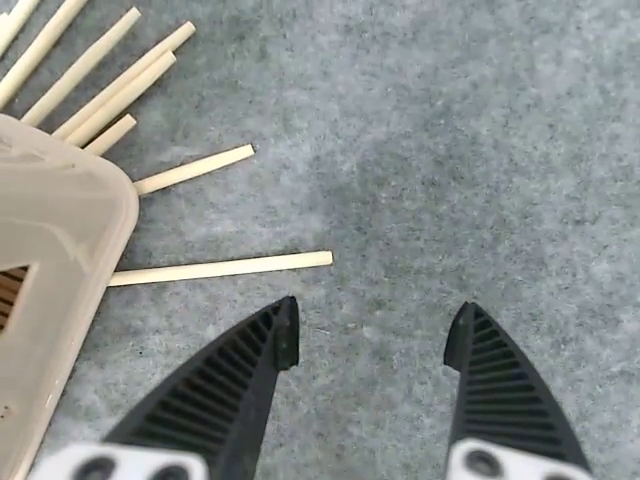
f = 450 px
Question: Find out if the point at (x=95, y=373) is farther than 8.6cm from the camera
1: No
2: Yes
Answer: 2: Yes

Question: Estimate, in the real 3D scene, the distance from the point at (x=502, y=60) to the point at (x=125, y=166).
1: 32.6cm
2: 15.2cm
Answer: 2: 15.2cm

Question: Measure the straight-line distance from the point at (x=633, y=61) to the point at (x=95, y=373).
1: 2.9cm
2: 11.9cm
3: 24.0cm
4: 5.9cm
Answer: 3: 24.0cm

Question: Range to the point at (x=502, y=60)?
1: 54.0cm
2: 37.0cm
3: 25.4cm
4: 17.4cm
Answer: 4: 17.4cm

